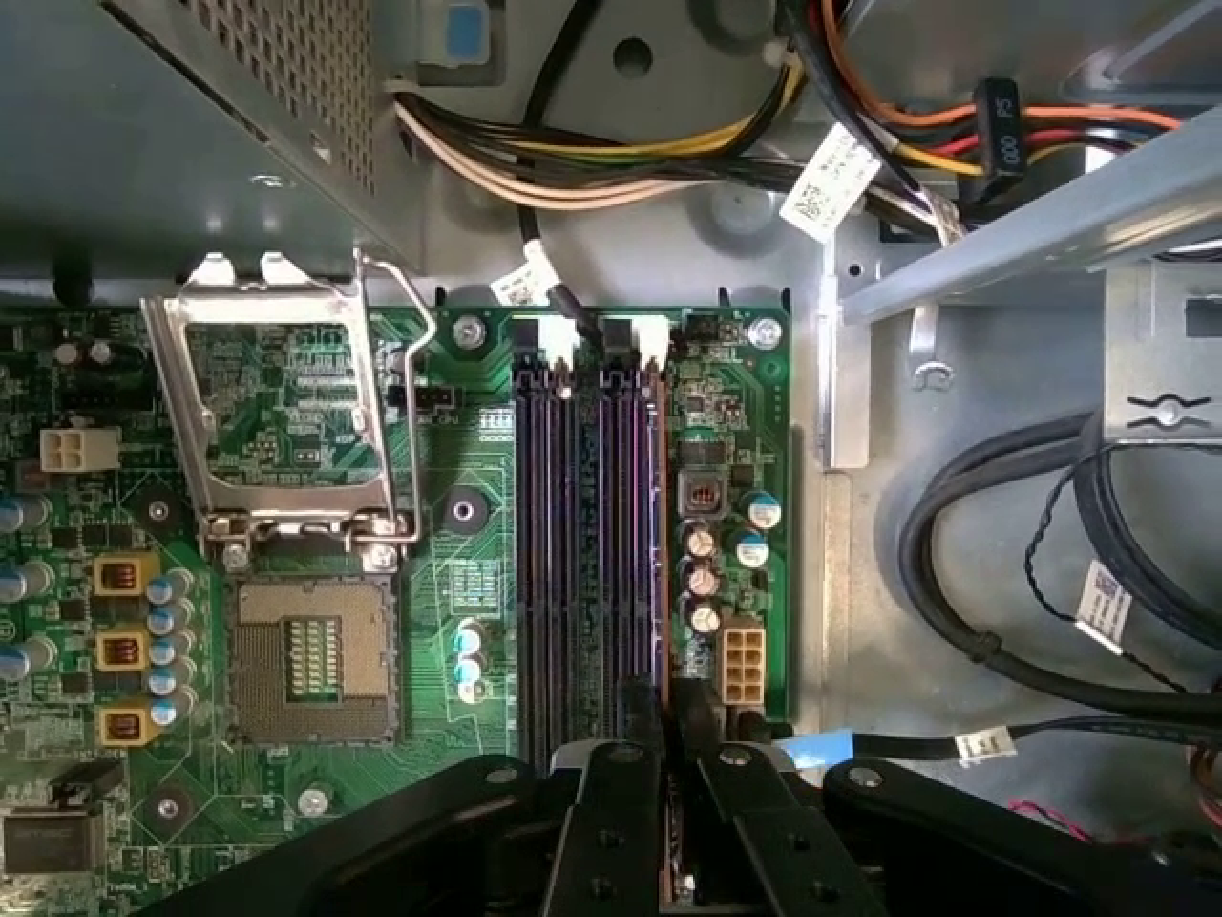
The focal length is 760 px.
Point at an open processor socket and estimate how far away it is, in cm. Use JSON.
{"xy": [316, 660], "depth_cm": 18.5}
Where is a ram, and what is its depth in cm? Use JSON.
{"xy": [663, 537], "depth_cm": 17.5}
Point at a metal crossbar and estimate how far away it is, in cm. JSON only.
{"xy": [1032, 230], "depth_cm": 10.5}
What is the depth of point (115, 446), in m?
0.181
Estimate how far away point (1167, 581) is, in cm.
16.9
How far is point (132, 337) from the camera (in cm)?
18.0
